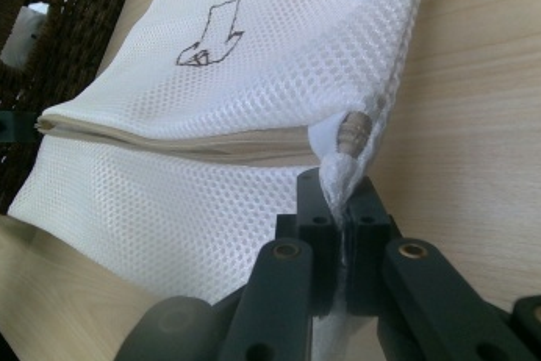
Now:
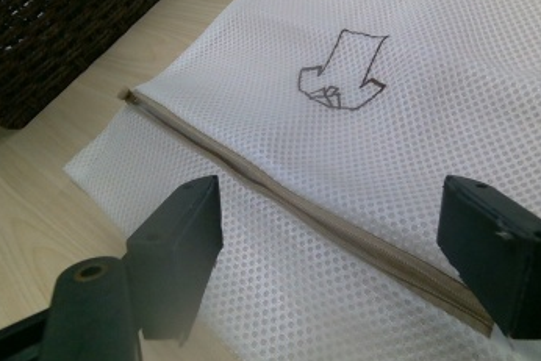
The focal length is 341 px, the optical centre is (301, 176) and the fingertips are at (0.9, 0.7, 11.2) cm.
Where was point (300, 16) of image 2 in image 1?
[180, 11]
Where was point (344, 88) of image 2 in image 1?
[212, 48]
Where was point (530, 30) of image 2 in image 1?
out of view
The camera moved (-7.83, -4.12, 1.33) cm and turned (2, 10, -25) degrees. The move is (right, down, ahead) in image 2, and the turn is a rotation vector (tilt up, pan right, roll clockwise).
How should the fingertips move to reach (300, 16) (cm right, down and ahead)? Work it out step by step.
Same point in image 1: (180, 11)
Lens distortion: small
Without the rotation = (180, 11) rotated by (-2, -10, 25) degrees = (198, -34)
Disparity in x = 198 - 300 = -102 px
Pixels from centre = 198 - 301 = -103 px
Depth = (focal length * move right - pixels from centre * move ahead) / disparity = (341 * (-7.83) - (-103) * 1.33) / (-102) = (-2670.03 - (-136.99)) / (-102) = -2533.04 / (-102) = 24.8 cm
Right of the camera = (x - centre x) * depth / focal length = (300 - 301) * 24.8 / 341 = -0.1 cm
Down from the camera = (y - centre y) * depth / focal length = (16 - 176) * 24.8 / 341 = -11.6 cm
From the fingertips = (right, down, depth) - fingertips = (-0.1, -11.6, 24.8) - (0.9, 0.7, 11.2) = (-1.0, -12.3, 13.6) cm
Between the fingers? no
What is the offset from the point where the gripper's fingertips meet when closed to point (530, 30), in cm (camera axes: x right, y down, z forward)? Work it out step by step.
Same point in image 1: out of view, so can't triangulate
Depth by eye ≈ 18.8 cm
Right of the camera ≈ 12.8 cm
Down from the camera ≈ -8.1 cm
From the fingertips = (right, down, depth) - fingertips = (12.8, -8.1, 18.8) - (0.9, 0.7, 11.2) = (11.9, -8.8, 7.6) cm
Between the fingers? no
